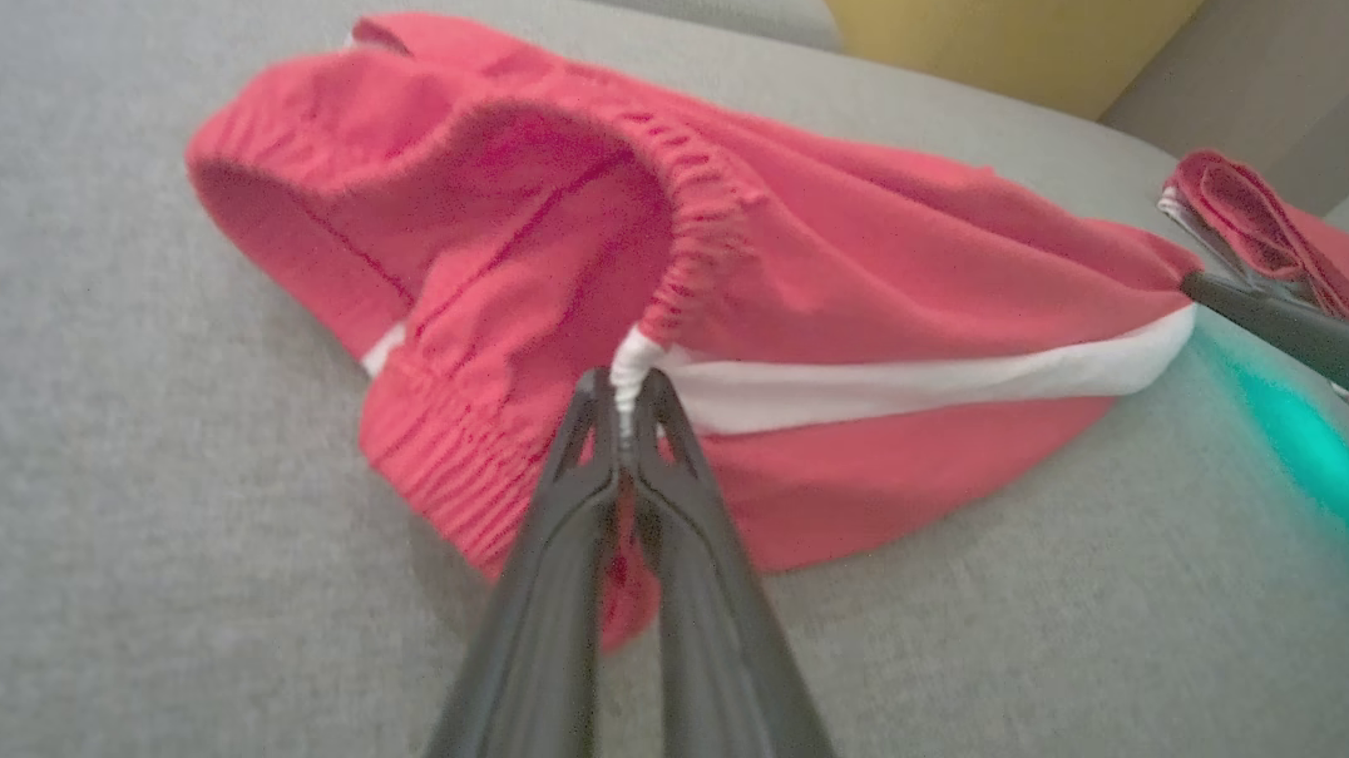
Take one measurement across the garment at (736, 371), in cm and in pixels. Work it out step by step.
Actual size ≈ 22.3 cm
Opposite edges: (219, 223), (1041, 458)
Size in pixels = √((1041 - 219)² + (458 - 223)²) = 855 px
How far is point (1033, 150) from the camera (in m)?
0.358
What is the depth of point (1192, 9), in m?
0.598
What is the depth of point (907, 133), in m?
0.310
